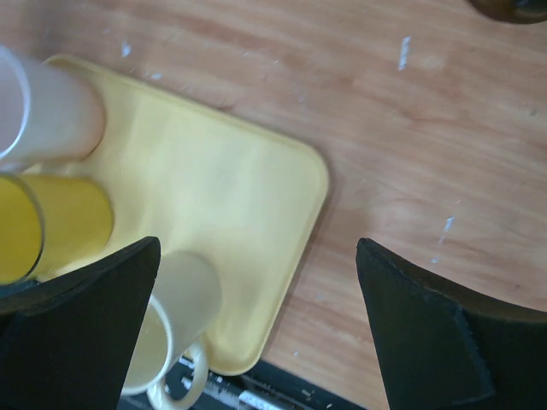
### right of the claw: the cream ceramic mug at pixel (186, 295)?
no

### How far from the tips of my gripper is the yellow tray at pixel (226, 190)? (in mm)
160 millimeters

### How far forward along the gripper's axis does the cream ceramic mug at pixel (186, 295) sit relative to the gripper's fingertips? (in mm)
29 millimeters

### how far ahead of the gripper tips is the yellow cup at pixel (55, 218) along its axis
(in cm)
7.6 centimeters

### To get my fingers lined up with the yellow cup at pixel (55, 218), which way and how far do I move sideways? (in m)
0.162 meters to the left

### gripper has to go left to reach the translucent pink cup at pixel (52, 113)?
yes

